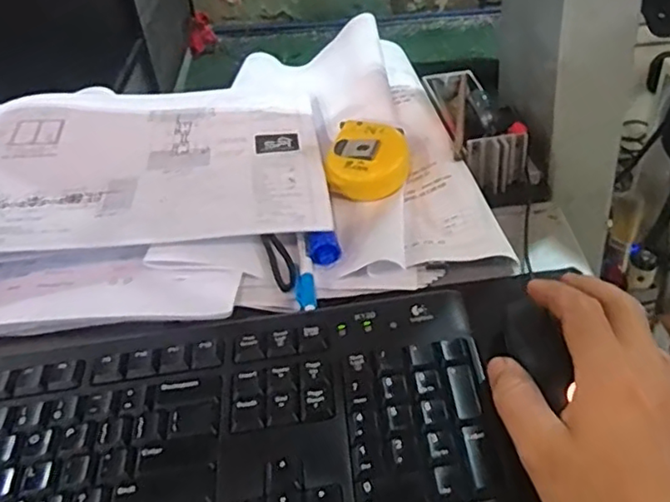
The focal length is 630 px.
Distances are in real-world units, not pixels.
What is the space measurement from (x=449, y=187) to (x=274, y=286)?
0.519ft

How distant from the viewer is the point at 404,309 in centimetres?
40.4

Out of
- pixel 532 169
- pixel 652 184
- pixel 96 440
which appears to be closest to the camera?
pixel 96 440

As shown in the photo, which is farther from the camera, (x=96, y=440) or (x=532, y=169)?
(x=532, y=169)

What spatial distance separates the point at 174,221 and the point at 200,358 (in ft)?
0.37

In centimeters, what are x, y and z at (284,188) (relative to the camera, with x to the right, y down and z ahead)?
(-3.8, -4.9, 48.7)

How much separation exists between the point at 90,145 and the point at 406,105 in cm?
27.1

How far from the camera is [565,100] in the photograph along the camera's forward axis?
474 millimetres

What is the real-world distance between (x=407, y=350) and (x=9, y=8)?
2.37 metres

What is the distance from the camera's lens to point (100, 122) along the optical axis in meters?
0.57

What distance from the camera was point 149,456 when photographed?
1.163ft

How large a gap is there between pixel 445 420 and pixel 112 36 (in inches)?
95.98

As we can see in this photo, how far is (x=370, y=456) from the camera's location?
335mm

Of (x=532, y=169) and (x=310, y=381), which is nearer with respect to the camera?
(x=310, y=381)

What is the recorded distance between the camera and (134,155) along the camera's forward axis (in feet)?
1.72

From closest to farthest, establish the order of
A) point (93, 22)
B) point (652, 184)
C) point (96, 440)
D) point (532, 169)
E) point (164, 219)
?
point (96, 440), point (164, 219), point (532, 169), point (652, 184), point (93, 22)

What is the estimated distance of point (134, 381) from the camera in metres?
0.39

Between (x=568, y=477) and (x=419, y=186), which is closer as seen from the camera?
(x=568, y=477)

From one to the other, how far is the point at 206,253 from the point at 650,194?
148.6 centimetres

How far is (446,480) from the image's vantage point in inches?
12.64

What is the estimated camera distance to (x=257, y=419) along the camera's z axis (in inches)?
14.25

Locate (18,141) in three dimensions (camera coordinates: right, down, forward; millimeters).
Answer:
(-257, -91, 538)

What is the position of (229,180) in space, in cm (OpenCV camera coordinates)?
(-8.2, -5.6, 50.0)
